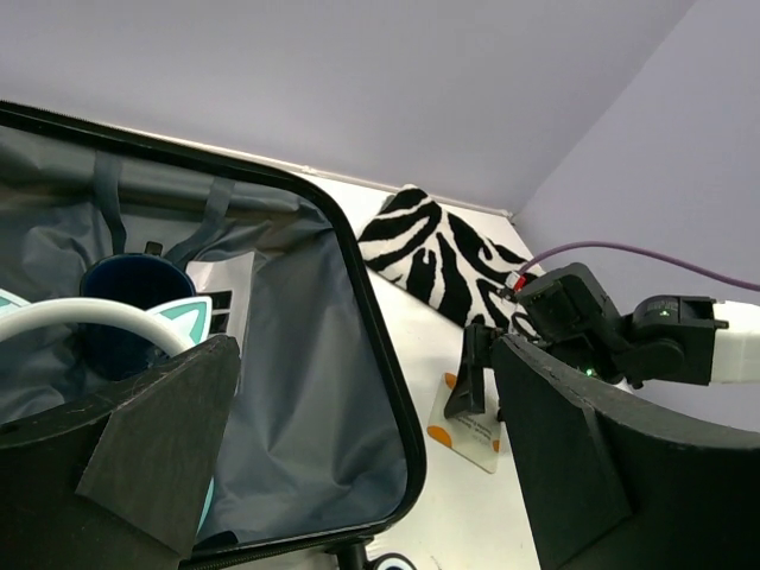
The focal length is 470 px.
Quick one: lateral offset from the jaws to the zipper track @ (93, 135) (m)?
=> left: 0.278
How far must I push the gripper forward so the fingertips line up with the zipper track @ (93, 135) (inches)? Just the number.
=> 12.7
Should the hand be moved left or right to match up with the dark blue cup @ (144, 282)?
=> left
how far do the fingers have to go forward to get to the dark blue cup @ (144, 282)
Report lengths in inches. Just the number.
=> 7.7
